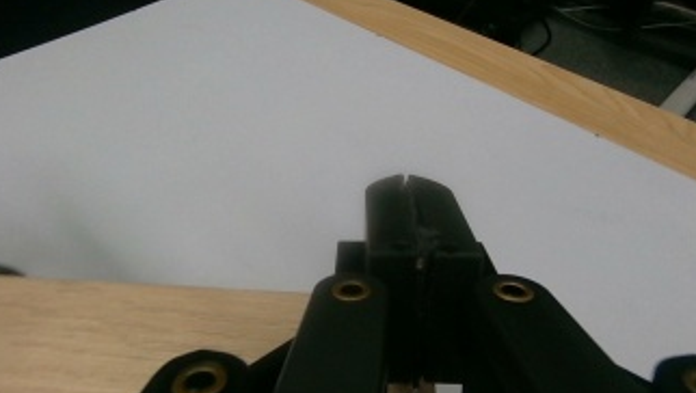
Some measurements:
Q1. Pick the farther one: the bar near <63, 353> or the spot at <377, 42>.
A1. the spot at <377, 42>

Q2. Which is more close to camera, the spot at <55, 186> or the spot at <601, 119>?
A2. the spot at <55, 186>

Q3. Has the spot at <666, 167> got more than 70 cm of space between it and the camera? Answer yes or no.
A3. no

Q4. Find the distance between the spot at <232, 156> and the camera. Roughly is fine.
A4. 31 cm

